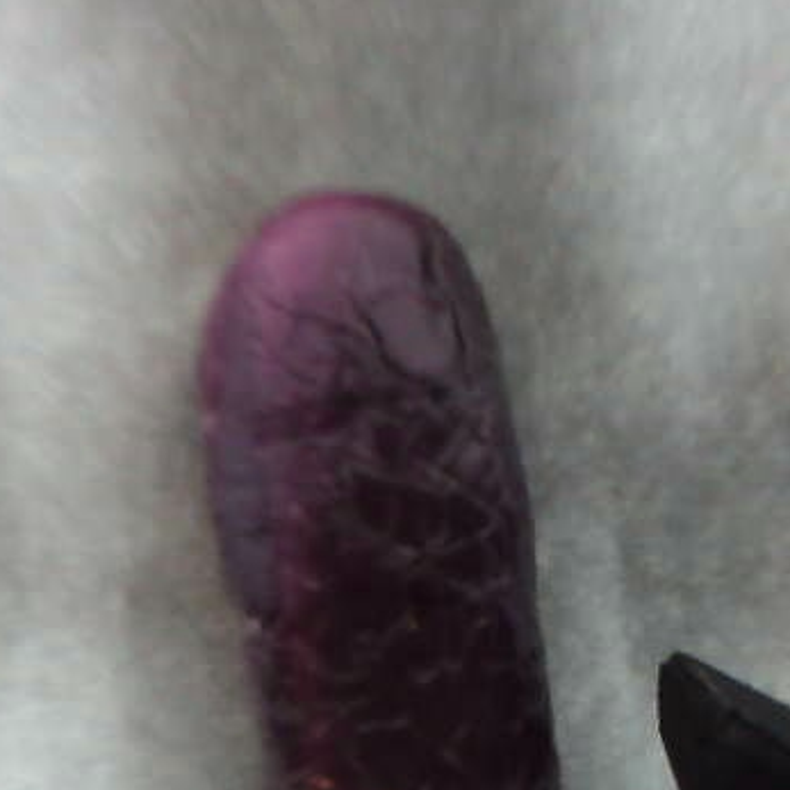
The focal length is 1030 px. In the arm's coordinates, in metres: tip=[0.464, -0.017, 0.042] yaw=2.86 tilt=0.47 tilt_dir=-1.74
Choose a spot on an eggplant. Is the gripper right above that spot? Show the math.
Eggplant: pixel (390, 622)
Going straight down, the gripper lands at: (315, 693)
Gap right in the image ≈ 0.010 m
Gap up in the image ≈ 0.009 m
Image right, in the arm's axes = (cos(yaw), sin(yaw)) = (cos(2.86), sin(2.86)) = (-0.961, 0.278)
Image up, in the arm's axes = (-sin(yaw), cos(yaw)) = (-0.278, -0.961)
Move = gap right × image right + gap up × image up = 0.010 × (-0.961, 0.278) + 0.009 × (-0.278, -0.961) = (-0.012, -0.006) m
Goal = tip + move = (0.464, -0.017) + (-0.012, -0.006) = (0.452, -0.023) m
Length of the move = √((-0.012)² + (-0.006)²) = 0.013 m
Lined up (within 0.02 m)? 0.013 < 0.02, so yes
